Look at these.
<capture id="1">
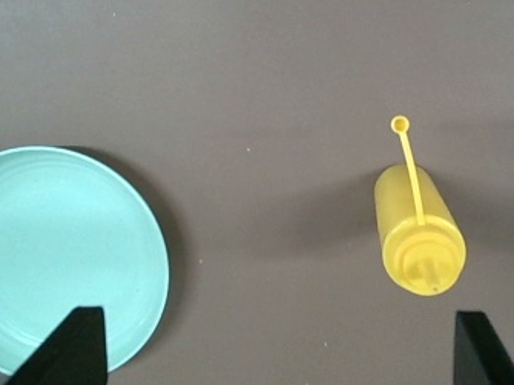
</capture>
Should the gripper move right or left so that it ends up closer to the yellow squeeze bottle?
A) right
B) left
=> A)
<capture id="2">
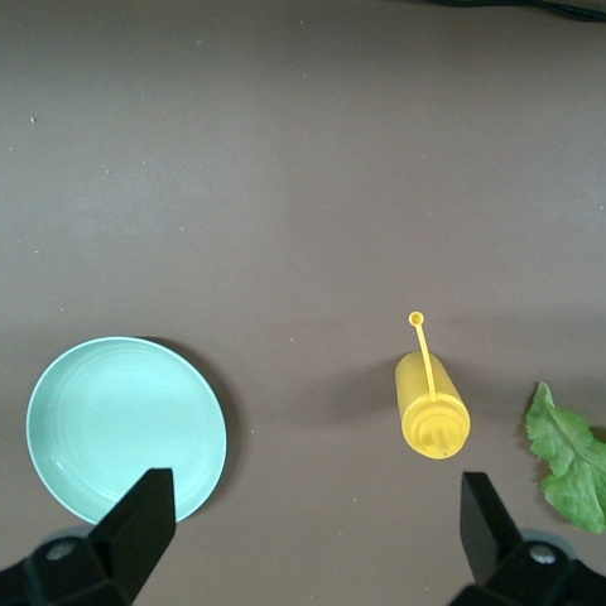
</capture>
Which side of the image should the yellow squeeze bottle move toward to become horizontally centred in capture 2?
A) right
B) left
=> B)
